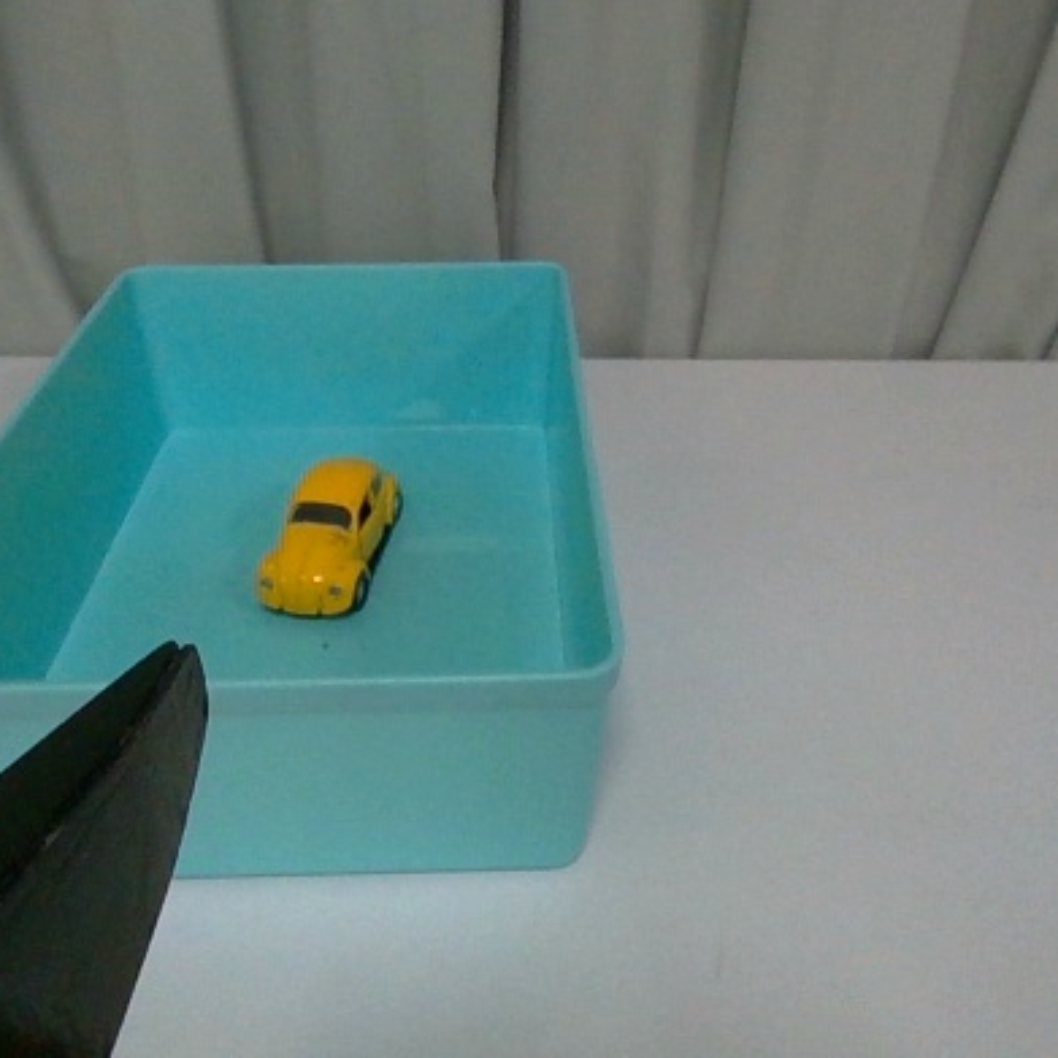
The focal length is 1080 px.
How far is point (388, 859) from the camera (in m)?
0.364
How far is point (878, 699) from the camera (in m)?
0.444
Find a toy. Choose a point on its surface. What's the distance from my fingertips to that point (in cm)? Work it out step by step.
Where the fingertips would meet: at (619, 651), depth ≈ 10.2 cm
Toy: at (347, 501), depth ≈ 48.5 cm
Forward = object depth - fingertip depth = 48.5 - 10.2 = 38.3 cm
Right of the fingertips ≈ -8.8 cm
Down from the fingertips ≈ 1.3 cm
Straight-line distance = √(forward² + right² + down²) = √(38.3² + (-8.8)² + 1.3²) = 39.3 cm
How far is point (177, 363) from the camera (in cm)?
59.6
